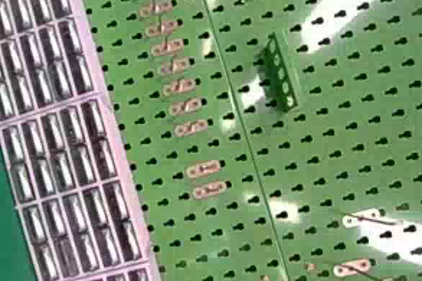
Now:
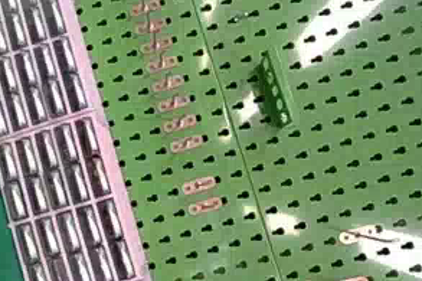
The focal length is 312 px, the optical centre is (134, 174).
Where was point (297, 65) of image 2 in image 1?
[304, 48]
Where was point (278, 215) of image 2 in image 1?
[282, 199]
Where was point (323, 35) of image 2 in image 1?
[331, 17]
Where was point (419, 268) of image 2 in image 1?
[421, 251]
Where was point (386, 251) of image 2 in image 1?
[389, 234]
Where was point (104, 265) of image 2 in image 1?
[110, 246]
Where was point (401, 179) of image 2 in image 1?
[405, 163]
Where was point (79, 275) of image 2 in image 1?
[86, 256]
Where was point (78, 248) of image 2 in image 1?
[84, 229]
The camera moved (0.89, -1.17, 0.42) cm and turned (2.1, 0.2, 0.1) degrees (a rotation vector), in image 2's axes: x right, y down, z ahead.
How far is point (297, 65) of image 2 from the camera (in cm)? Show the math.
Same point in image 1: (304, 48)
Lens distortion: small
Without the rotation = (304, 48) rotated by (-2.1, -0.2, -0.1) degrees = (300, 61)
Parallax in y = 61 - 65 = -4 px, too small to triangulate
Estimated depth ~ 70.8 cm
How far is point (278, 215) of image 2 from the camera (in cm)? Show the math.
Same point in image 1: (282, 199)
Lens distortion: small
Without the rotation = (282, 199) rotated by (-2.1, -0.2, -0.1) degrees = (281, 210)
Parallax in y = 210 - 215 = -5 px, too small to triangulate
Estimated depth ~ 69.1 cm
